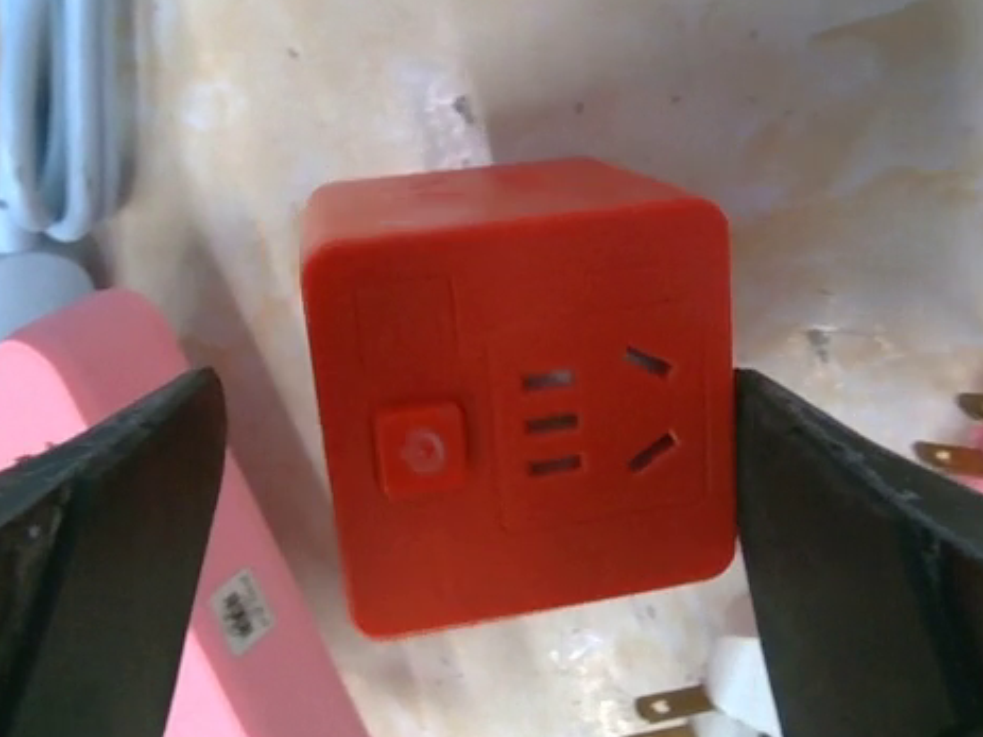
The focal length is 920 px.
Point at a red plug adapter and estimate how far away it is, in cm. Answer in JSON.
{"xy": [514, 285], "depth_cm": 12.0}
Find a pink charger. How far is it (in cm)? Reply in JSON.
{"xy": [264, 710], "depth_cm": 20.8}
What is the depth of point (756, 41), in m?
0.162
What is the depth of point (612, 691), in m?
0.228
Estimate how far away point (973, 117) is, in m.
0.151
